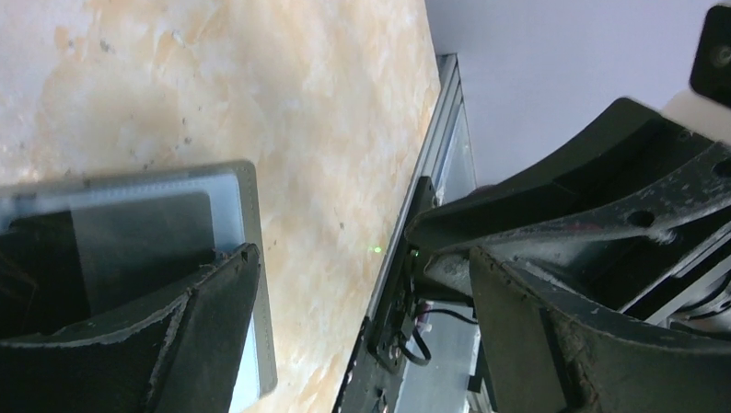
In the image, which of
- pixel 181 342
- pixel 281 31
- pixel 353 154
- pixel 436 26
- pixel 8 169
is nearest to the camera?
pixel 181 342

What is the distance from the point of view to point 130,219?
12.1 centimetres

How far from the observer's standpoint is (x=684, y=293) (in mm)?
160

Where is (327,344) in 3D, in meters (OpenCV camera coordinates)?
(-0.026, 0.095, 0.275)

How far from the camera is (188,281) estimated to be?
0.338ft

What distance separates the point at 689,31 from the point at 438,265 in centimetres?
48.6

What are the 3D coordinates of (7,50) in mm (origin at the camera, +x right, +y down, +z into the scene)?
(-96, -42, 105)

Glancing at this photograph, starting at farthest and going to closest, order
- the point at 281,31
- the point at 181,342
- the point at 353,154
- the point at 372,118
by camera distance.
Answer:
the point at 372,118
the point at 353,154
the point at 281,31
the point at 181,342

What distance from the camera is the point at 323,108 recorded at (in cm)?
25.2

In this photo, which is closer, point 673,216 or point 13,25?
point 13,25

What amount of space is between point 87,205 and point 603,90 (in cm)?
58.8

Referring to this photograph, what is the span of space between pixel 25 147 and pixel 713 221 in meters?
0.226

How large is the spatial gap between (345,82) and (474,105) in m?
0.381

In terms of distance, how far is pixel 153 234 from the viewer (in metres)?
0.127

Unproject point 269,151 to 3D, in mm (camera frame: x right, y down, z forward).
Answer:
(-50, -29, 206)

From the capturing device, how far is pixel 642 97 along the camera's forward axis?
1.678ft

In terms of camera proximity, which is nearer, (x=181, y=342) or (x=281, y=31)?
(x=181, y=342)

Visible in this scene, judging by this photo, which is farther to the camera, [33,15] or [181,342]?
[33,15]

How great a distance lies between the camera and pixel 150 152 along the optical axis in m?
0.144

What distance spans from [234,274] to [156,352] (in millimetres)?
46

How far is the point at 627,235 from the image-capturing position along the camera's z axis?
14.6 cm

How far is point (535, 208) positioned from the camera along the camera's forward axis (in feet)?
0.578

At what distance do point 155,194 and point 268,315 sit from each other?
106 millimetres
